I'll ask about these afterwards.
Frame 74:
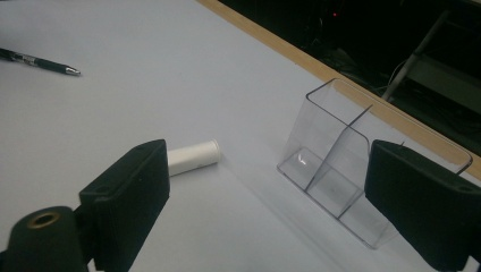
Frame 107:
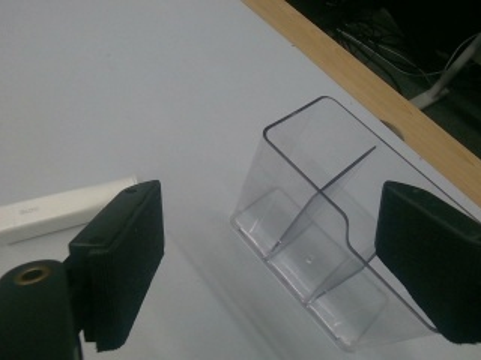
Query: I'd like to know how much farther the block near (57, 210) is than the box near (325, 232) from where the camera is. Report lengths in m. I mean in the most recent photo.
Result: Close to 0.04 m.
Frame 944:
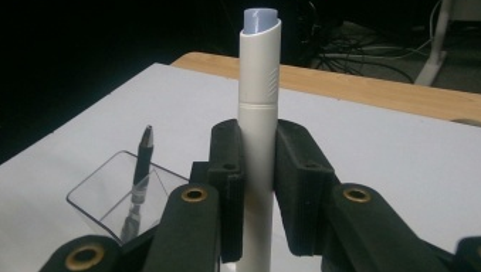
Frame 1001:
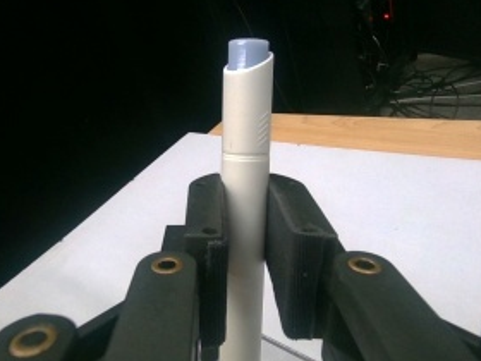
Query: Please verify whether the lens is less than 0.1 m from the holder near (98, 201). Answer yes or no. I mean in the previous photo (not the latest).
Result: No.
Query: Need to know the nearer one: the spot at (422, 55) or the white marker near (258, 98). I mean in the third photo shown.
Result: The white marker near (258, 98) is the nearer one.
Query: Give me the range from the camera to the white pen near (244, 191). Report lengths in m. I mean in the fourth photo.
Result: Estimated at 0.09 m.
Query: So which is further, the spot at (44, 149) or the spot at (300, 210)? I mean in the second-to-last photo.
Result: The spot at (44, 149) is further away.
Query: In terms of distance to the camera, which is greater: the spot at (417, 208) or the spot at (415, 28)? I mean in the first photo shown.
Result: The spot at (415, 28) lies farther out.
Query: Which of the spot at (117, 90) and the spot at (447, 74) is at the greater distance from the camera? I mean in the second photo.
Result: The spot at (447, 74) is the farther one.
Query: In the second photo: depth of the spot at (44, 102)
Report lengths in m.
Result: Looks like 0.28 m.
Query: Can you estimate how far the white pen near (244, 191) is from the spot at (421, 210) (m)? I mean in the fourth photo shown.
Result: About 0.28 m apart.
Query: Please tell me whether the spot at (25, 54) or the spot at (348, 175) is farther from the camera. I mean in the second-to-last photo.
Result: That would be the spot at (25, 54).
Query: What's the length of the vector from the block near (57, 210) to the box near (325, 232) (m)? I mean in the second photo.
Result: Roughly 0.17 m in a straight line.
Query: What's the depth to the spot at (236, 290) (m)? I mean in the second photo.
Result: About 0.22 m.
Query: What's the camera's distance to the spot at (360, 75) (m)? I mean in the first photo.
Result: Roughly 1.89 m from the viewpoint.
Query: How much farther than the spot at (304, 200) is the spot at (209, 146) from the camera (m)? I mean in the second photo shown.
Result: I'd say 0.12 m.
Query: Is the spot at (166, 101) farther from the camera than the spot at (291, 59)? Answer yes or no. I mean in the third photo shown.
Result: No.
